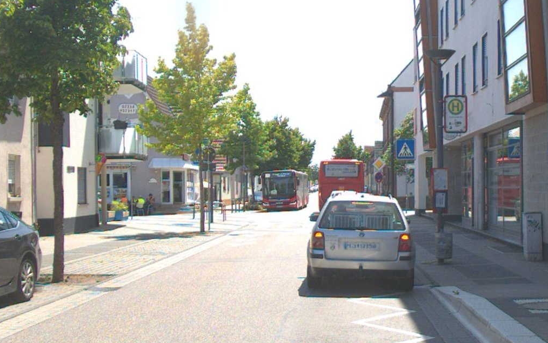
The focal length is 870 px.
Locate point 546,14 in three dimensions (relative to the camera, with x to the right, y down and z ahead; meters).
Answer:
(5.32, -2.94, 16.76)

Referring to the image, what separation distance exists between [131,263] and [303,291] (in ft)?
23.3

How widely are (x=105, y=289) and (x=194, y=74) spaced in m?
20.3

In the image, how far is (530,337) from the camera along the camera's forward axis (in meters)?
7.94

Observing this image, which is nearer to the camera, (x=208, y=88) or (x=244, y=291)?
(x=244, y=291)

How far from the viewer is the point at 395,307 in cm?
1152

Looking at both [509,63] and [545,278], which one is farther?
[509,63]

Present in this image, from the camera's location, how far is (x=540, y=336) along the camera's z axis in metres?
7.99

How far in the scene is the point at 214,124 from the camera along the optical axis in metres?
33.1

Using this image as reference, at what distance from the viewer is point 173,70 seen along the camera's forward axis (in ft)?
112

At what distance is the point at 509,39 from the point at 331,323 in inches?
454

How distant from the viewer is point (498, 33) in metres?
23.3

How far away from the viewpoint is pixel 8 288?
12306 mm

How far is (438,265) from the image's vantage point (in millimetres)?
17460

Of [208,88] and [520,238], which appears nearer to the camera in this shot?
[520,238]

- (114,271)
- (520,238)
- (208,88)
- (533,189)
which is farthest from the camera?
(208,88)

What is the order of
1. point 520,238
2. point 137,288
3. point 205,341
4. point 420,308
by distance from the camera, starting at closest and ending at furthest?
point 205,341, point 420,308, point 137,288, point 520,238

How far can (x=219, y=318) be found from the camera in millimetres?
10594

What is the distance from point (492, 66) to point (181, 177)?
124ft

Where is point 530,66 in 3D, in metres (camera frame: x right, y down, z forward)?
(5.13, -2.01, 17.12)

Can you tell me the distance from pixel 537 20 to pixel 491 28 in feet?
24.3

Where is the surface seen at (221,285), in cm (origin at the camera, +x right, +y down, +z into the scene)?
(-85, 177, 1429)

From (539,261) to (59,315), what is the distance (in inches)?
394
